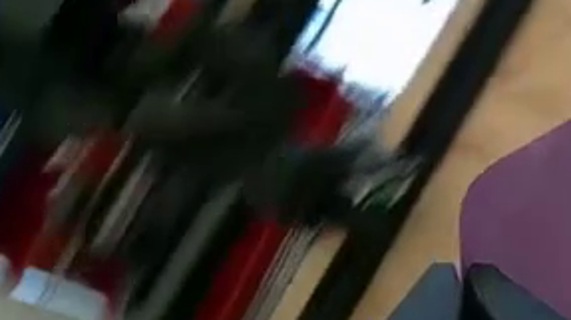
Operator: What is the distance between the camera and the point at 452,283, in m? A rough figure will do.
Robot: Roughly 0.09 meters from the viewpoint.
Operator: Is the point at 438,128 more remote from the camera than the point at 213,64? True or false?
Robot: True
Operator: Say which is more distant from the camera: the point at 538,64 or the point at 215,82.
Robot: The point at 538,64 lies farther out.
Operator: How far from the camera would you say the point at 450,104 is, in m? A rough figure will do.
Robot: Roughly 0.73 meters from the viewpoint.
